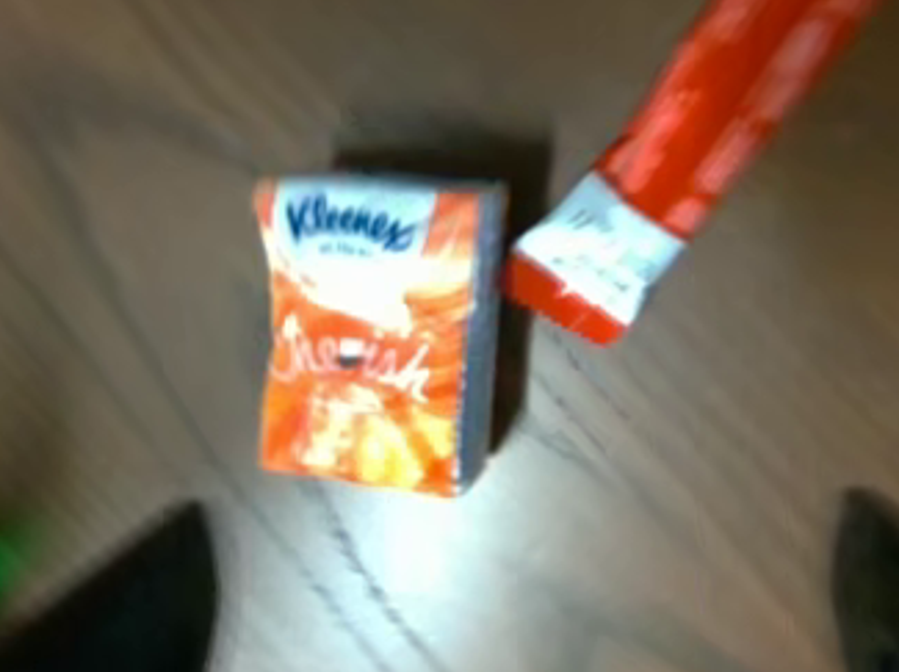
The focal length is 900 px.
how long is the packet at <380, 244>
70 mm
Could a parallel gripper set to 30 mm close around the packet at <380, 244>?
no
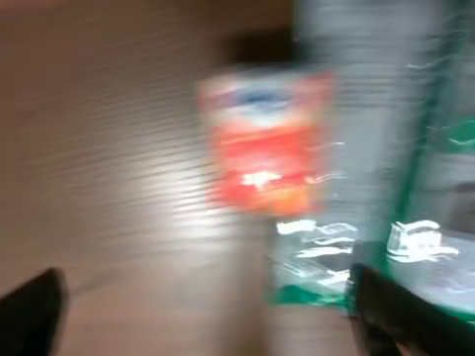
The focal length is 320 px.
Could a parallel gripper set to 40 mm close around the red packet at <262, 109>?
no
